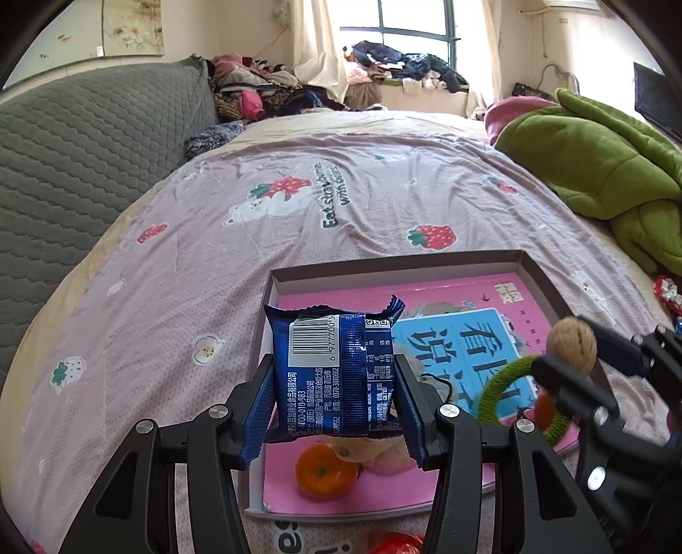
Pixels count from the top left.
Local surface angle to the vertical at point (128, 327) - 90°
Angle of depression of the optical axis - 44°
